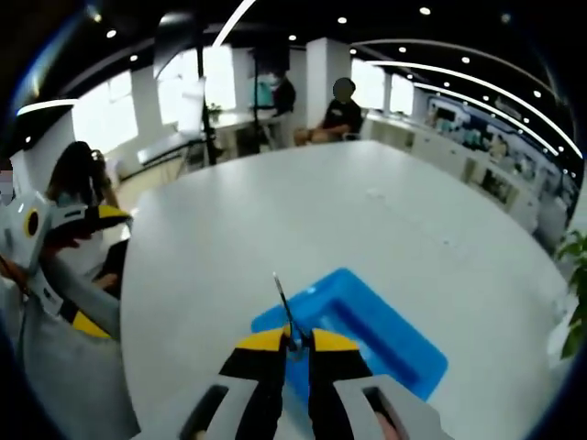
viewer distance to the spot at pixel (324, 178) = 532 millimeters
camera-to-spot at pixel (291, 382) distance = 161 millimeters
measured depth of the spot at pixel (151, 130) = 2666 millimeters
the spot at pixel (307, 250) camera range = 316 millimeters
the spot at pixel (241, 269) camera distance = 287 millimeters
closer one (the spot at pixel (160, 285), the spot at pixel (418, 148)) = the spot at pixel (160, 285)
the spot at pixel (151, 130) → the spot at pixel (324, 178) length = 4094 millimeters
